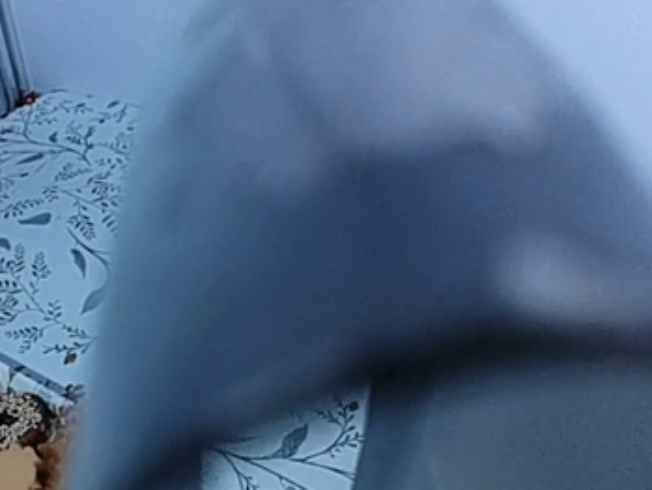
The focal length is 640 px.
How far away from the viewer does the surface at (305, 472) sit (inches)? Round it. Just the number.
13
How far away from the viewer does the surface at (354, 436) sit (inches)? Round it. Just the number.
14
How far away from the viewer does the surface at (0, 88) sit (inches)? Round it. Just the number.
29
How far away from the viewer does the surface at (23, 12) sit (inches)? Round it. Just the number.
27
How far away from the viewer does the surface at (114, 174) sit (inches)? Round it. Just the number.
23
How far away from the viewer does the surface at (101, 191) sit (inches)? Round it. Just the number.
22
